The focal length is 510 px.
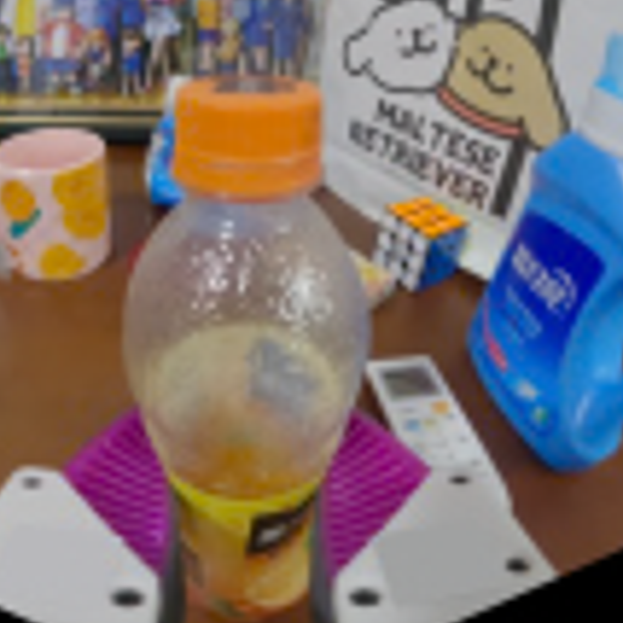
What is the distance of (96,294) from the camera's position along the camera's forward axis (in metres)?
0.365

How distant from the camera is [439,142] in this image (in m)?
0.422

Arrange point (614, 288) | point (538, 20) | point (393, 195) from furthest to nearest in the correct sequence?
point (393, 195), point (538, 20), point (614, 288)

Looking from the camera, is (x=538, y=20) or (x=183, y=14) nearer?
(x=538, y=20)

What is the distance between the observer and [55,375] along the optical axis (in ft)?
0.973

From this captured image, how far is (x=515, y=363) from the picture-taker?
311mm

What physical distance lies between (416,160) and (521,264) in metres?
0.188

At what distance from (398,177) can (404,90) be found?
0.083 meters

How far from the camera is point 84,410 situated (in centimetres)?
28.2

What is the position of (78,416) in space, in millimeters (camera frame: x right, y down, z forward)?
(-134, 68, 277)

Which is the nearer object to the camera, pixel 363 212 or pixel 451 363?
pixel 451 363

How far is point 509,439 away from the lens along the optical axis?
0.309 m

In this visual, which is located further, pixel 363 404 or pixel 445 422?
pixel 363 404

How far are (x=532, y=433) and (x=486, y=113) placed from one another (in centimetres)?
25.2

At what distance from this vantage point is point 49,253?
13.80 inches

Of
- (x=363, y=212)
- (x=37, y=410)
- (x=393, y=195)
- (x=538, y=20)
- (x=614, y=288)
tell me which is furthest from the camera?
(x=363, y=212)

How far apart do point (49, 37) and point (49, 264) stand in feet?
1.142

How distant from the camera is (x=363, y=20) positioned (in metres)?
0.429

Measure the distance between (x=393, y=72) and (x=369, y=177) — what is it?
0.108m

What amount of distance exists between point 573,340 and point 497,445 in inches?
3.37

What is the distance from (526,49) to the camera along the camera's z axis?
0.329 meters

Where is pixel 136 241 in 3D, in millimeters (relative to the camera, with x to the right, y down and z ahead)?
(-153, -58, 425)

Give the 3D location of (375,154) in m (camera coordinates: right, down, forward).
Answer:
(0.065, -0.151, 0.479)
